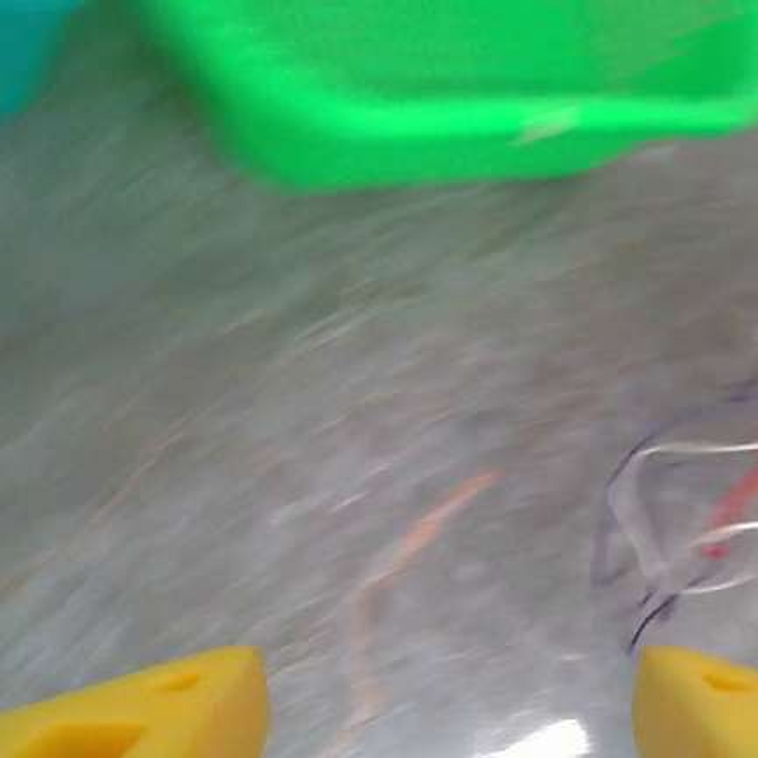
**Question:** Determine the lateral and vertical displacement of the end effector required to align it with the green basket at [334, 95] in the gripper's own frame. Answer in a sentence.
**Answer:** Aligning the claw with the green basket at [334, 95] in the end effector's frame takes 3.4 cm to the left and 7.1 cm up.

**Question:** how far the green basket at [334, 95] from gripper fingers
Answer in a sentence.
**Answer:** The Euclidean distance from the gripper fingertips to the green basket at [334, 95] is 16.7 cm.

